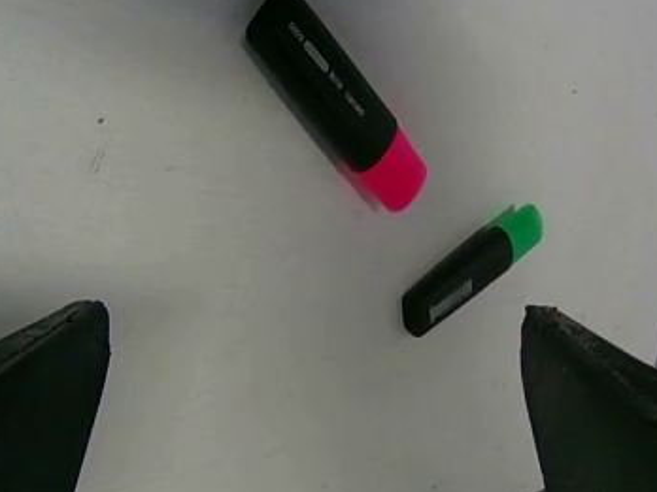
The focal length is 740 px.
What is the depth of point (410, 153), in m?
0.300
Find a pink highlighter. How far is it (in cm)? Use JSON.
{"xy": [289, 38], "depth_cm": 24.1}
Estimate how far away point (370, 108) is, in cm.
27.4
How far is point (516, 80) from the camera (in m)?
0.380
